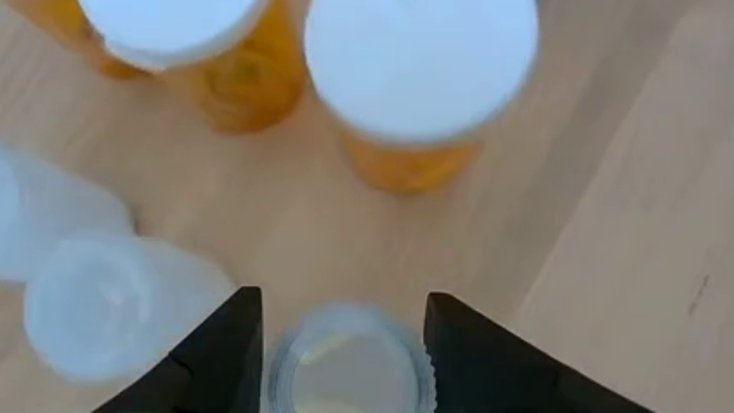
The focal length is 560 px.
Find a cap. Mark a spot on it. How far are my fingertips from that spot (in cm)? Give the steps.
Where the fingertips would meet: at (355, 322), depth ≈ 11.0 cm
Cap: at (424, 7), depth ≈ 11.2 cm
Ahead = object depth − fingertip depth = 11.2 − 11.0 = 0.2 cm
Right of the fingertips ≈ 1.4 cm
Down from the fingertips ≈ -6.2 cm
Straight-line distance = √(ahead² + right² + down²) = √(0.2² + 1.4² + (-6.2)²) = 6.4 cm
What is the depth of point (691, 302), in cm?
28.7
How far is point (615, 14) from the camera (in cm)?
31.6
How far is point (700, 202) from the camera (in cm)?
29.4
